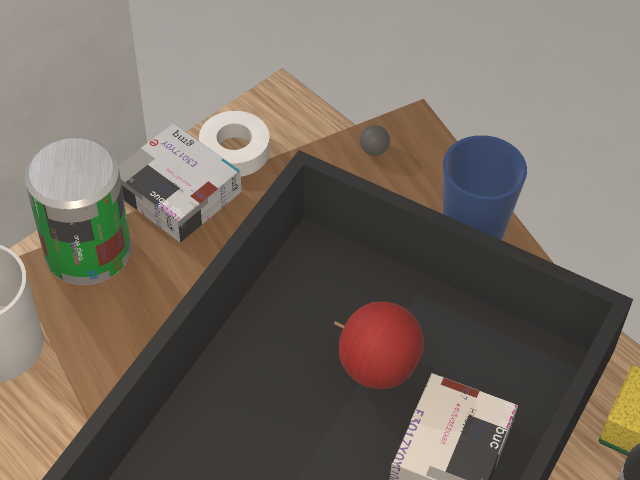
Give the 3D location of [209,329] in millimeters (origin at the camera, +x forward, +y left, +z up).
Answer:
(1046, 89, -72)

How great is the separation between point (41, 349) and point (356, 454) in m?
0.272

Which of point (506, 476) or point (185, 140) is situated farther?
point (185, 140)

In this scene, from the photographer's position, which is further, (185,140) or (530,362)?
(185,140)

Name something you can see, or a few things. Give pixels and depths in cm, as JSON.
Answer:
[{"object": "ball", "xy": [374, 140], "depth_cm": 116.8}, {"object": "cup", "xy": [483, 177], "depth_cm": 109.1}]

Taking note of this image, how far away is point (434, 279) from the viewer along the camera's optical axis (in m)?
1.103

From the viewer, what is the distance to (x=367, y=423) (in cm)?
101.8

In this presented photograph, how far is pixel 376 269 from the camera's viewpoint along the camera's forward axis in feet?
3.635

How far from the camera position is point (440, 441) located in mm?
978

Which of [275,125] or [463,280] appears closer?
[463,280]

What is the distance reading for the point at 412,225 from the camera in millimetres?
1066

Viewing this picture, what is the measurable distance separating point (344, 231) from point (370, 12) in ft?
4.604

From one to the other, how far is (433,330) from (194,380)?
7.88 inches

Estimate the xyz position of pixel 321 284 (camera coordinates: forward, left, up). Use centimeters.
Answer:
(109.7, -0.1, -3.8)

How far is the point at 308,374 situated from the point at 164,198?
0.202m

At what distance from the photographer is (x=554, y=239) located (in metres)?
2.139

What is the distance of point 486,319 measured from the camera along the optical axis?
1079mm

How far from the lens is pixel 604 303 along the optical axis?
100.9cm
